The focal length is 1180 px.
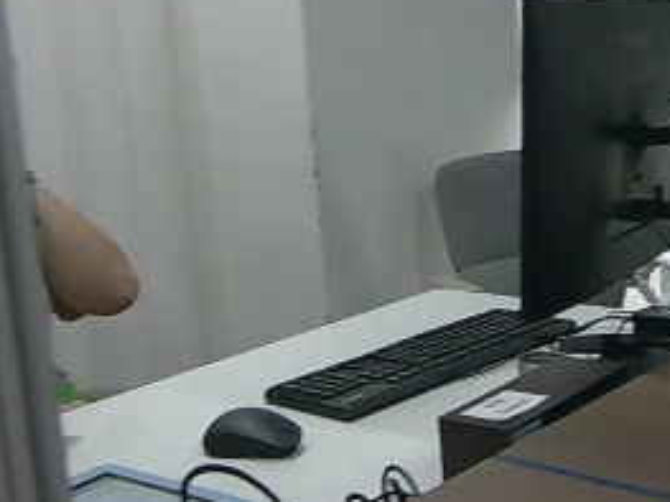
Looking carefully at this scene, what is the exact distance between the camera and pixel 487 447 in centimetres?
104.4

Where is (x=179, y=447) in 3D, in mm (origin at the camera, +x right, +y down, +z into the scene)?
(-158, 202, 1251)

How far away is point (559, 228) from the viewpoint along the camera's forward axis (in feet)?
3.723

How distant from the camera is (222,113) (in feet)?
8.452

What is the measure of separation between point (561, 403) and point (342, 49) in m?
1.517

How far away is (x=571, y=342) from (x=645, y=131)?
0.260 metres

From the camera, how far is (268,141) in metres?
2.512

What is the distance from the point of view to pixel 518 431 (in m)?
1.034

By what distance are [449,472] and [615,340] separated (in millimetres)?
342

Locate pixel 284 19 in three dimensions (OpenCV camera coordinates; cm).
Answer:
(-10.4, -47.5, 242.2)

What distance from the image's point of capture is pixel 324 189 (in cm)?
245.9

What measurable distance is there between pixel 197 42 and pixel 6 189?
211.7 centimetres

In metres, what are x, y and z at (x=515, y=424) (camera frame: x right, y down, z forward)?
(0.160, 0.153, 1.040)

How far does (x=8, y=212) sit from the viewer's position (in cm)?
52.1

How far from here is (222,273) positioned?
266.4 cm

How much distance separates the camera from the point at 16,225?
1.726ft
